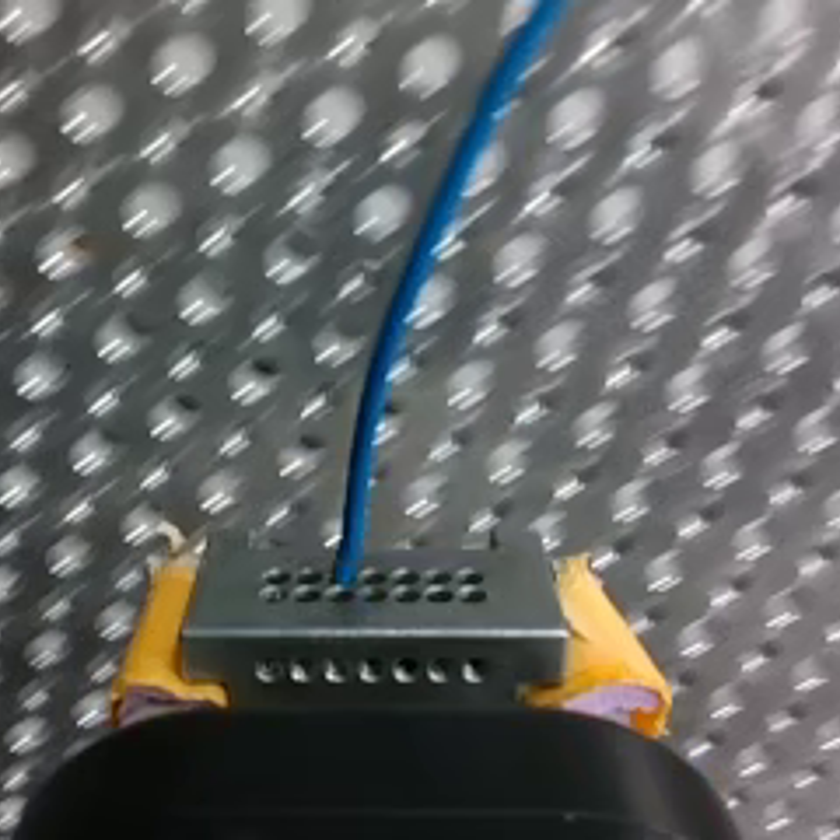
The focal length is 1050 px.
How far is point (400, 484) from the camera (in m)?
0.228
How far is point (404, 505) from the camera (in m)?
0.231
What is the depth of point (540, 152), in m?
0.196
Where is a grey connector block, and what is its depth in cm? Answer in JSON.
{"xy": [439, 635], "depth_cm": 11.0}
